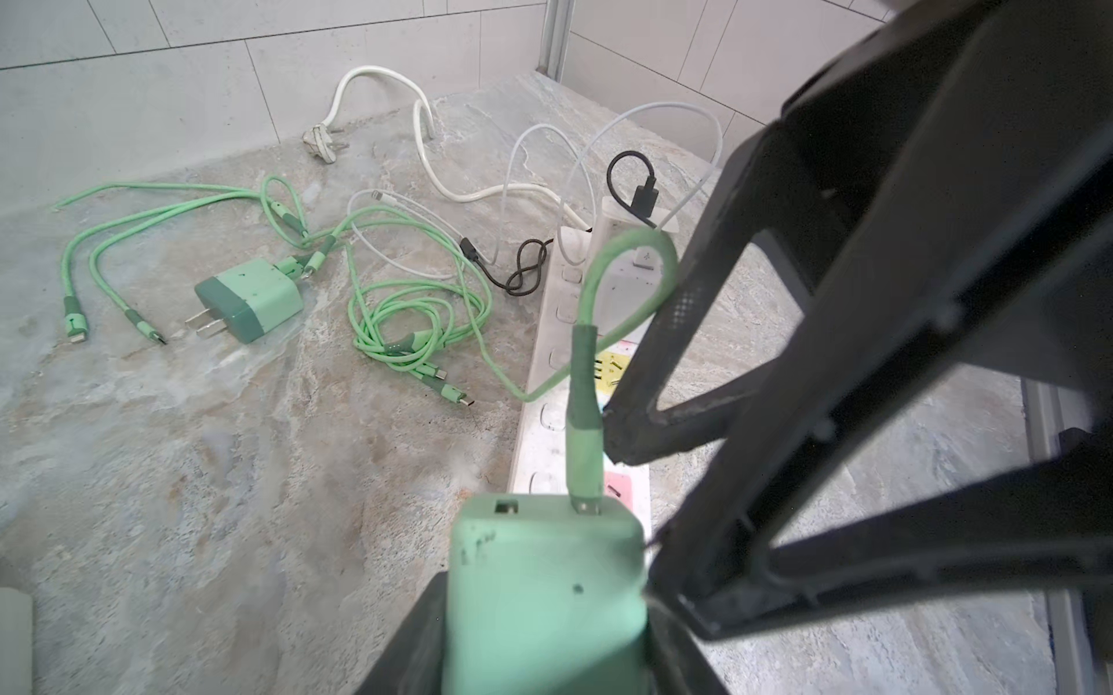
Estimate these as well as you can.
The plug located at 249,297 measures 4.6 cm across.
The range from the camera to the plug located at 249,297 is 25.0 cm.
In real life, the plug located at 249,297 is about 7.1 cm long.
